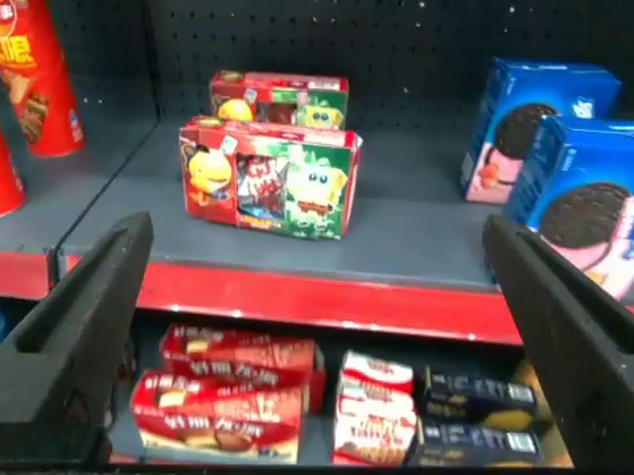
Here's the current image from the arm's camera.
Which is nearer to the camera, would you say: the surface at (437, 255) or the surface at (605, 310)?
The surface at (605, 310), I think.
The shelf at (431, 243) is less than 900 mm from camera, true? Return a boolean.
True
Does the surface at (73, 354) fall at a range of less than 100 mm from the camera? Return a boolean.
True
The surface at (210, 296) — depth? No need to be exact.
Estimated at 409 mm.
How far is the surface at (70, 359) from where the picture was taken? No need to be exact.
The camera is 73 mm from the surface at (70, 359).
